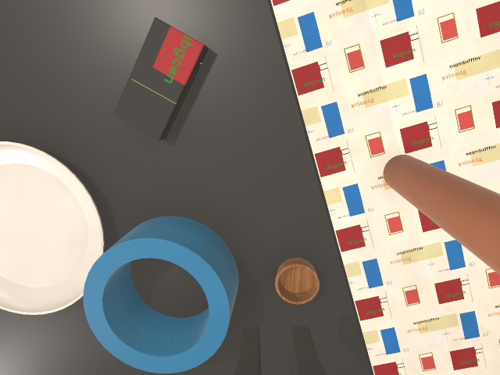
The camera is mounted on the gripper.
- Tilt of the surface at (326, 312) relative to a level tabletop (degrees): 0°
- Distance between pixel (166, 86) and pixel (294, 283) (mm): 175 millimeters
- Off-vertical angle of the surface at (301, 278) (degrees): 90°
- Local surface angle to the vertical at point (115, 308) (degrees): 0°
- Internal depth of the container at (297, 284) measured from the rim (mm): 12 millimeters
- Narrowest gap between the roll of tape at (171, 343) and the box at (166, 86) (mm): 61 millimeters
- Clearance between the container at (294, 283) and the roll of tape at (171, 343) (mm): 30 millimeters
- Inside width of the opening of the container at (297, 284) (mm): 29 millimeters
